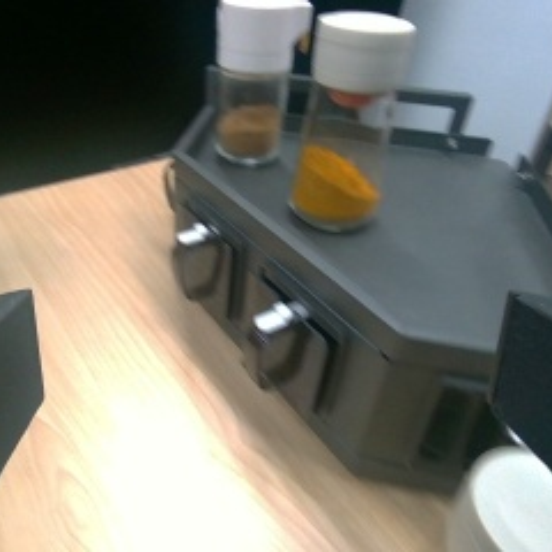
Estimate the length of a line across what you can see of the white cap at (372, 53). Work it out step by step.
Real size ≈ 5.8 cm
Edges: (316, 45), (407, 58)
Size in pixels = √((407 − 316)² + (58 − 45)²) = 92 px
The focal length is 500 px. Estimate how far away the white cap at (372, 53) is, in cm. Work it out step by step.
Distance = focal length × real size ÷ size in pixels = 500 × 5.8 ÷ 92 = 31.5 cm
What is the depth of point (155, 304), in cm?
53.8
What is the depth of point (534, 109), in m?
1.534
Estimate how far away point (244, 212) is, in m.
0.386
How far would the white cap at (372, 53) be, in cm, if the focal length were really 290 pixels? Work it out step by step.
Distance = focal length × real size ÷ size in pixels = 290 × 5.8 ÷ 92 = 18.3 cm
